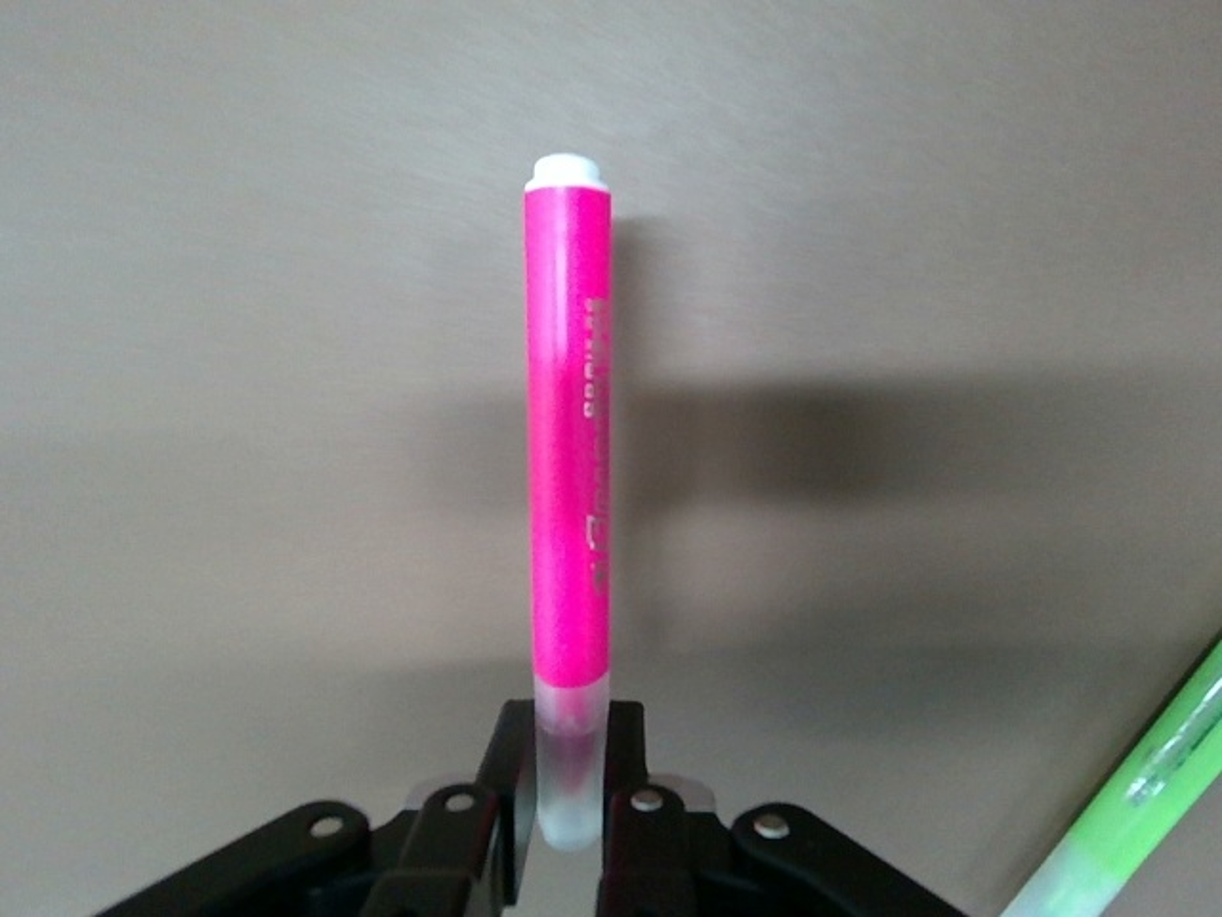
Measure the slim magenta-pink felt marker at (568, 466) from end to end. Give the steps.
True size ≈ 13.1 cm
Edge pixels: (568, 155), (568, 847)
Apparent size = 847 - 155 = 692 px
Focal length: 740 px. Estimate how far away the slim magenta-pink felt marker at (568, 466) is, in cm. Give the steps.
Distance from the camera = focal length × true size / apparent size = 740 × 13.1 / 692 = 14.0 cm
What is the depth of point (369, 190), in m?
0.17
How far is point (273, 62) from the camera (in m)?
0.16
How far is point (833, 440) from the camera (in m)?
0.17
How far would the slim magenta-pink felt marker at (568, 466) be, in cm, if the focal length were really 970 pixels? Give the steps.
Distance from the camera = focal length × true size / apparent size = 970 × 13.1 / 692 = 18.4 cm
